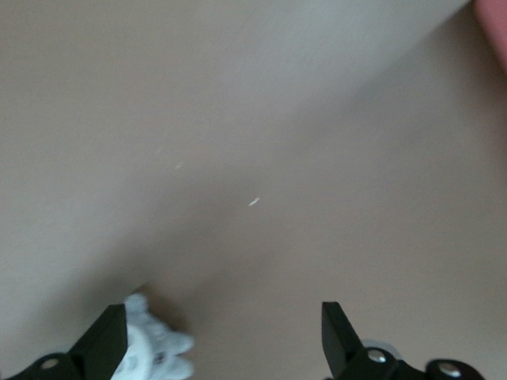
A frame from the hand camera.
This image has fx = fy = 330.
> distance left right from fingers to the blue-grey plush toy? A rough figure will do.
8 centimeters to the left.
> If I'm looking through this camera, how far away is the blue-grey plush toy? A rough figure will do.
32 centimeters.
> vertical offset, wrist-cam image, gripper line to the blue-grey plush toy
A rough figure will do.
12 centimeters down.
